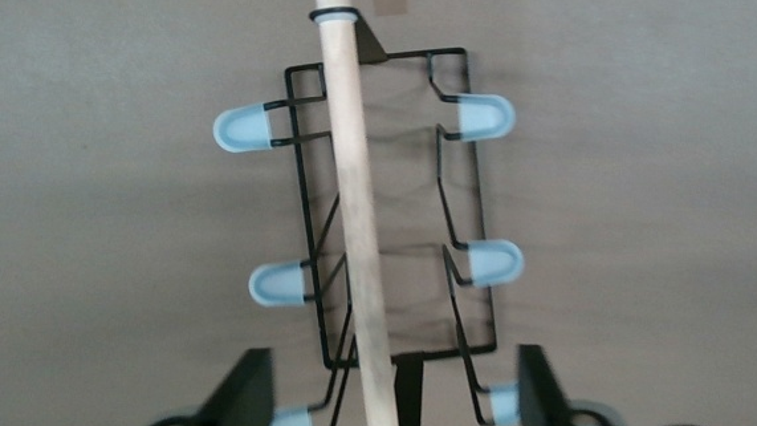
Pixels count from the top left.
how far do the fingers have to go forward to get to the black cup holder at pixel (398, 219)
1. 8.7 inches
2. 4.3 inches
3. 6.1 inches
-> 1. 8.7 inches
